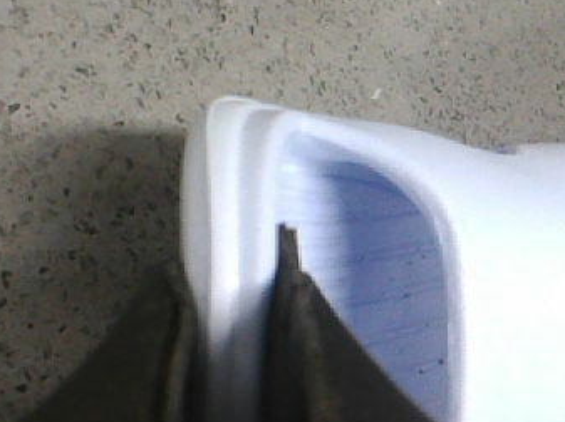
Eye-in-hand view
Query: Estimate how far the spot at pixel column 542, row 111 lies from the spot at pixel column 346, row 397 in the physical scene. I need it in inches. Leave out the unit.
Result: 10.9
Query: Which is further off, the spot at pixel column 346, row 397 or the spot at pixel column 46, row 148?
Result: spot at pixel column 46, row 148
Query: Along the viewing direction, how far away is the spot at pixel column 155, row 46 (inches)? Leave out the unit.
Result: 8.2
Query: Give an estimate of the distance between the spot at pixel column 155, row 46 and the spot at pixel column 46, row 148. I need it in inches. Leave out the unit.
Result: 1.8
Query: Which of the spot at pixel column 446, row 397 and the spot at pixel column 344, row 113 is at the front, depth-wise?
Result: spot at pixel column 446, row 397
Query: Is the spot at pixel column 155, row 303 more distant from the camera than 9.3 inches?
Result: No
